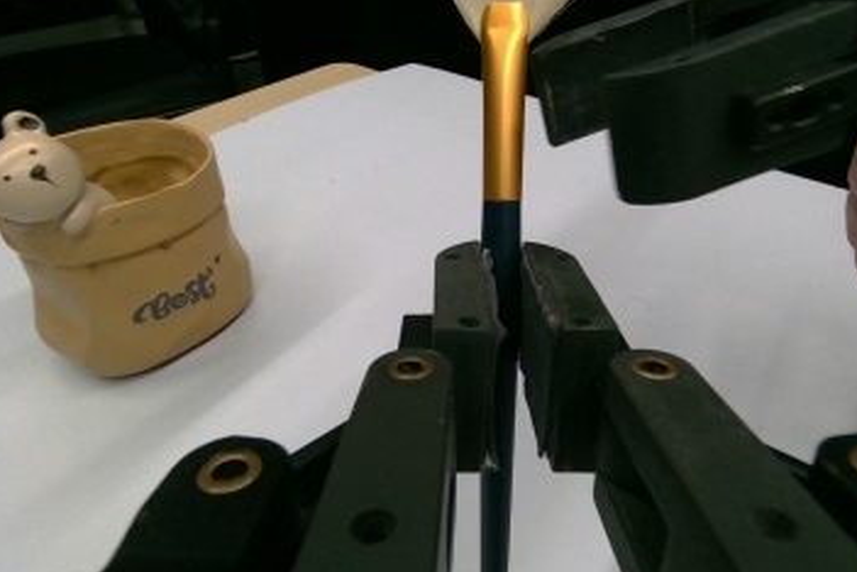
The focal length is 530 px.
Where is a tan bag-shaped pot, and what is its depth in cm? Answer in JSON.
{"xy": [140, 282], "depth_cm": 19.4}
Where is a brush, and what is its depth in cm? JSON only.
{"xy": [506, 20], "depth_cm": 8.3}
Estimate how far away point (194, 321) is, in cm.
21.9
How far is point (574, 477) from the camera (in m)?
0.196
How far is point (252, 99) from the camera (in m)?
0.470
